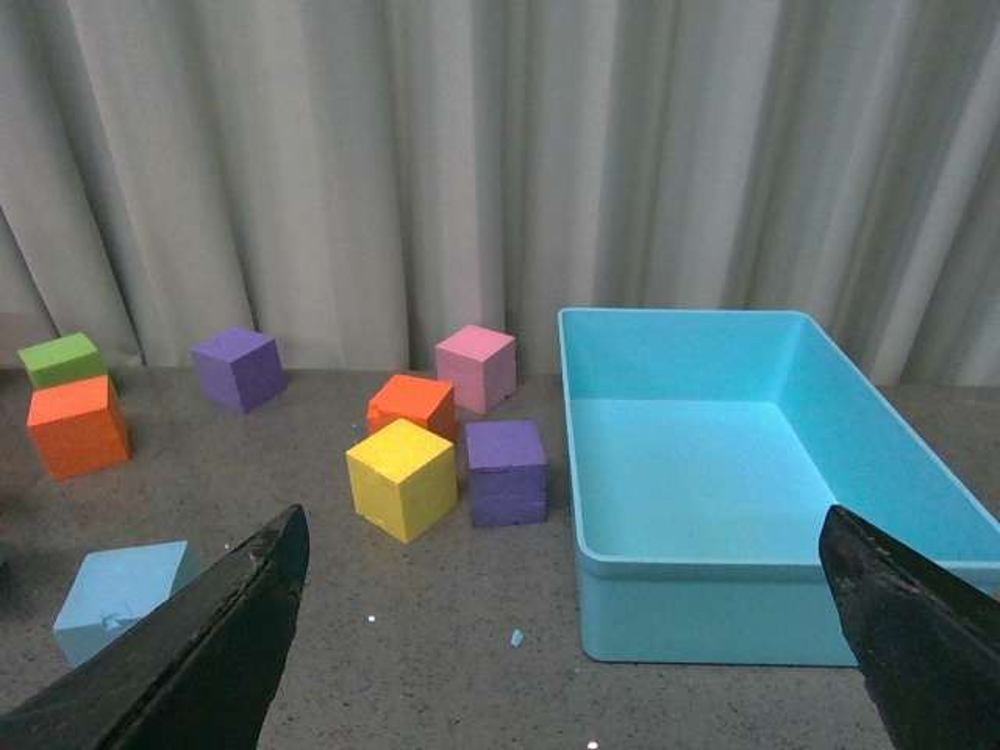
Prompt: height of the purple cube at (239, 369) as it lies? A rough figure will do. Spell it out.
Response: Sixty-three millimetres

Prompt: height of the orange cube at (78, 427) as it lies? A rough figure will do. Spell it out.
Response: Sixty-one millimetres

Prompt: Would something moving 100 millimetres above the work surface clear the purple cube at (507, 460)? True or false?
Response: True

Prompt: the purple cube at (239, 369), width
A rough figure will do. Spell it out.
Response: Eighty-six millimetres

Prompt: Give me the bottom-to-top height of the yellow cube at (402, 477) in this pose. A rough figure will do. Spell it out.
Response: Sixty-five millimetres

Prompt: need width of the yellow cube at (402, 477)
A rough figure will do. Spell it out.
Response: Ninety-three millimetres

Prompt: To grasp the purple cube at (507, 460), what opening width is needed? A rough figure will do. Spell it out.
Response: Fifty-seven millimetres

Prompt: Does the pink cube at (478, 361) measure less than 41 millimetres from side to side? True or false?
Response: False

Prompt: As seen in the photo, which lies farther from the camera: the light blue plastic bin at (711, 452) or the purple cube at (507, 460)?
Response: The light blue plastic bin

